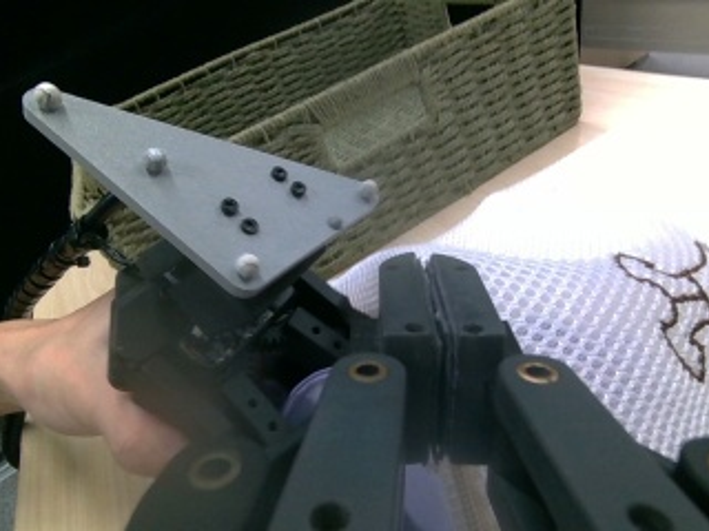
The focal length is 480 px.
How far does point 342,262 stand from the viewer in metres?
0.35

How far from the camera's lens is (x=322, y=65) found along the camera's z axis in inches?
21.25

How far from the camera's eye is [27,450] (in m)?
0.32

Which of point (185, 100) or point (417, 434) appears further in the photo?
point (185, 100)

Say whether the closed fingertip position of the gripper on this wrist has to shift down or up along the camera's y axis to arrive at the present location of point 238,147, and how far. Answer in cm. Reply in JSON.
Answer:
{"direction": "up", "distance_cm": 4.0}

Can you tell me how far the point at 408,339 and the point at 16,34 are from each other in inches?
42.33

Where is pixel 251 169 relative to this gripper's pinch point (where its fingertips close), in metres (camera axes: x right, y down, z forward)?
(-0.043, -0.033, 0.024)

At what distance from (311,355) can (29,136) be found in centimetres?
99.8

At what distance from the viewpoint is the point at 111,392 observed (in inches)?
6.84

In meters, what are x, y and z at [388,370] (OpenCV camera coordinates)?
(0.005, 0.015, 0.071)

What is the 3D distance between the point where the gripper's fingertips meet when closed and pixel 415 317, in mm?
29

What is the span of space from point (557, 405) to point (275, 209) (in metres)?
0.09

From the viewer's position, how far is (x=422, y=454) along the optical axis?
82 millimetres

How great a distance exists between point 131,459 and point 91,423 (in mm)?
31

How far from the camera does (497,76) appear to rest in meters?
0.35

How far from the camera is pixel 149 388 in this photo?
0.15 m

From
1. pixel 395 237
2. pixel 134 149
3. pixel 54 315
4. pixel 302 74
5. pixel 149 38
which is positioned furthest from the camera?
pixel 149 38

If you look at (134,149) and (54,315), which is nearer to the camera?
(134,149)

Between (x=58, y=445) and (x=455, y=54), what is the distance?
0.37 m

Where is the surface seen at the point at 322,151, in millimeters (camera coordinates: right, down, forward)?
(-20, -74, 314)

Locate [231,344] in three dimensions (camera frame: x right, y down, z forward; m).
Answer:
(-0.041, 0.026, 0.162)

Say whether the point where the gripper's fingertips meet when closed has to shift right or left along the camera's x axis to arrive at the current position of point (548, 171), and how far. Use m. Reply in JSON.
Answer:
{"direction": "right", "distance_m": 0.132}

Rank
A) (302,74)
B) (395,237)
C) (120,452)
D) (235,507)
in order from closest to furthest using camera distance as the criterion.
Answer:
(235,507) < (120,452) < (395,237) < (302,74)

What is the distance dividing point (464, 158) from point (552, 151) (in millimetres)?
82

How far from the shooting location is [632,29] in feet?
4.56

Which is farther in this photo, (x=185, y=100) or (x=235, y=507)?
(x=185, y=100)

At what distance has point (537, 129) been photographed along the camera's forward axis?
38.6cm
